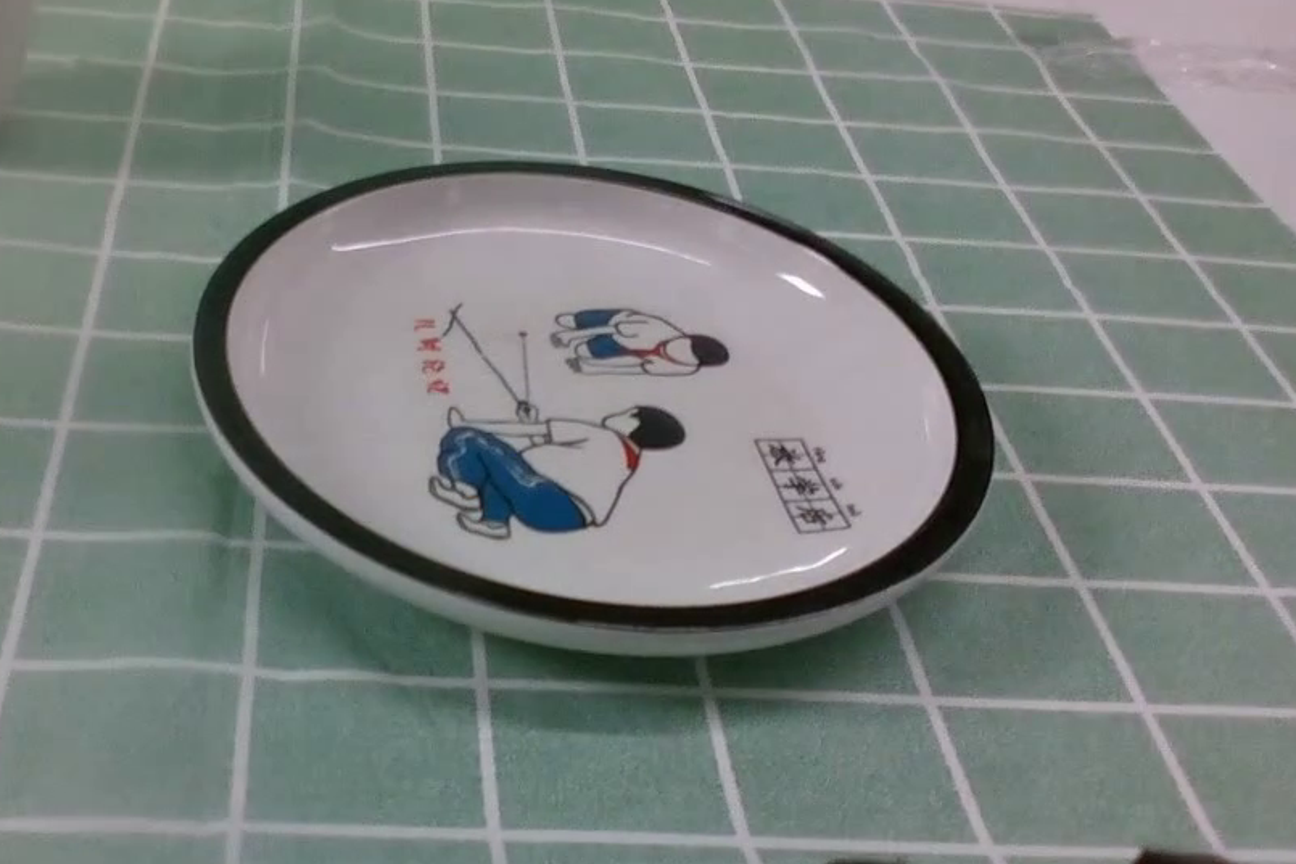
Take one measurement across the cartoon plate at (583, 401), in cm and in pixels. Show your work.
Physical span ≈ 18.8 cm
Opposite edges: (195, 353), (992, 467)
Apparent span = √((992 - 195)² + (467 - 353)²) = 805 px
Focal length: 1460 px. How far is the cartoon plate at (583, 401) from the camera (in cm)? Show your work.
Depth = focal length × physical span / apparent span = 1460 × 18.8 / 805 = 34.1 cm
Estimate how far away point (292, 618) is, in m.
0.312
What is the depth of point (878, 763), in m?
0.302
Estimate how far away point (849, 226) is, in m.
0.468
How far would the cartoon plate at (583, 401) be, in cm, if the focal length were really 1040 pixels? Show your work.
Depth = focal length × physical span / apparent span = 1040 × 18.8 / 805 = 24.3 cm
